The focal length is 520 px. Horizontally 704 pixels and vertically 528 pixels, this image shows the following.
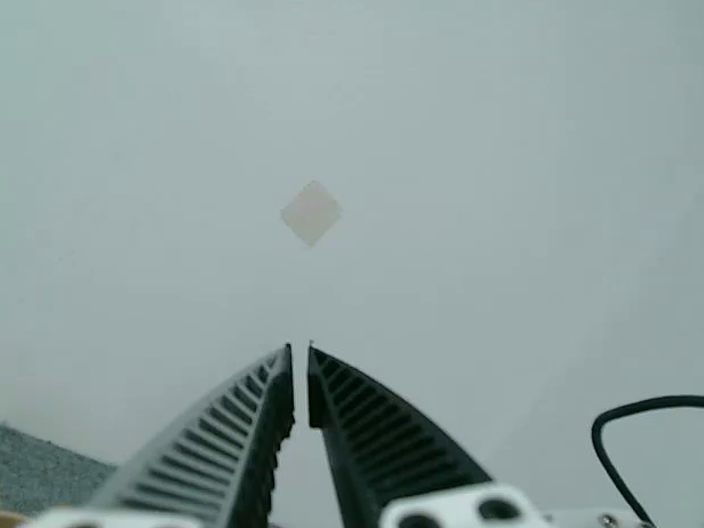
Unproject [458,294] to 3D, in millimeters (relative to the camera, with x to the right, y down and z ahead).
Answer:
(104, 29, 510)

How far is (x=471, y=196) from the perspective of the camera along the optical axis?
490 millimetres

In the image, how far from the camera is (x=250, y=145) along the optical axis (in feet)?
1.504

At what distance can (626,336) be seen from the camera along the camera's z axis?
537 millimetres

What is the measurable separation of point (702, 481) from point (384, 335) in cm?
39.6

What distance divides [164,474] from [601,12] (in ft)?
1.719

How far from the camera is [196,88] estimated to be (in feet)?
1.454

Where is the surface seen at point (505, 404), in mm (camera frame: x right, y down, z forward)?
(157, 144, 542)

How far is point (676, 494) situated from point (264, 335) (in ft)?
1.583

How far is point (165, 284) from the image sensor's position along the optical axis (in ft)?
1.567

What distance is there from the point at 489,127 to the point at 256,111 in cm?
21.1

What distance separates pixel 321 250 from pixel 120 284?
18.8cm

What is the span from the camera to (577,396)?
0.548 metres

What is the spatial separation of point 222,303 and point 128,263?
0.092m

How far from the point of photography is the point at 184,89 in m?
0.442

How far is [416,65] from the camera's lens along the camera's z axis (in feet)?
1.506

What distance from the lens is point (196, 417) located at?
93mm

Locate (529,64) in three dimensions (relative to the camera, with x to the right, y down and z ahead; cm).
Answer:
(15.8, -17.7, 46.9)
